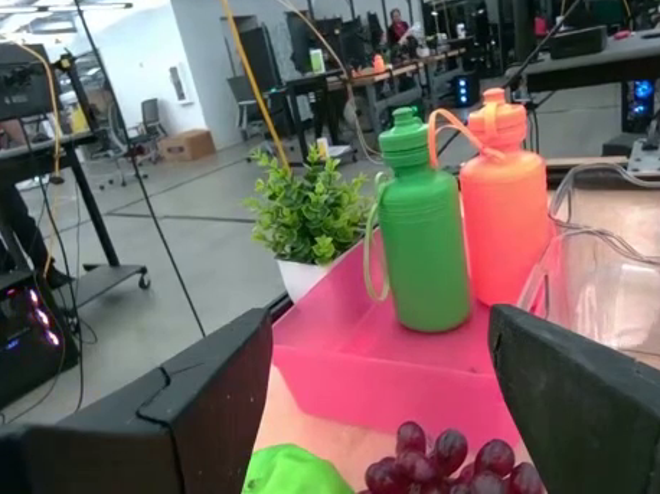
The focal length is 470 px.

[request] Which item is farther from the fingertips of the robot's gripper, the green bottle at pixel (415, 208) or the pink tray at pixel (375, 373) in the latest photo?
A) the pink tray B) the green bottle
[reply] B
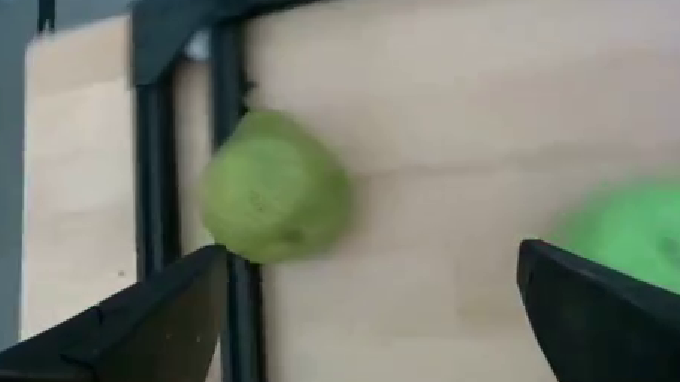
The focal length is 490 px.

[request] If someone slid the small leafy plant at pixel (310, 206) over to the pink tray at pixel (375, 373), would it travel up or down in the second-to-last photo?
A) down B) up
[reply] A
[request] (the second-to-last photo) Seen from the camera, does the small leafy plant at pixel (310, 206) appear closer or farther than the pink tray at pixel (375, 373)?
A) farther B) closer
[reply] A
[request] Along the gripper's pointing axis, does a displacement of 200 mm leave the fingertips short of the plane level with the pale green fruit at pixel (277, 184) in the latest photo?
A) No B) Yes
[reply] A
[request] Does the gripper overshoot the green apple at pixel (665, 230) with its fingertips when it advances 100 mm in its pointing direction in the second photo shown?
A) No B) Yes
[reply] B
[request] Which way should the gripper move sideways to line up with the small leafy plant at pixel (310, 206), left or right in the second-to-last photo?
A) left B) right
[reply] A
